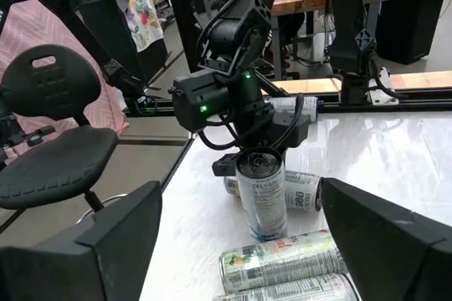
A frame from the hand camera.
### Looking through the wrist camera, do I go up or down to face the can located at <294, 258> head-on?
Down

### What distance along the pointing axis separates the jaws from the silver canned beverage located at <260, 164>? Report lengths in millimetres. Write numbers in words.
One hundred ninety-three millimetres

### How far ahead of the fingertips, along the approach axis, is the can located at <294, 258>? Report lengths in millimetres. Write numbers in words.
One hundred fifty-seven millimetres

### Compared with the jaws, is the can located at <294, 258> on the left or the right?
Right

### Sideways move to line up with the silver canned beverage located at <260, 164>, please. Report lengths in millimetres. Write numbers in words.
Forty-one millimetres right

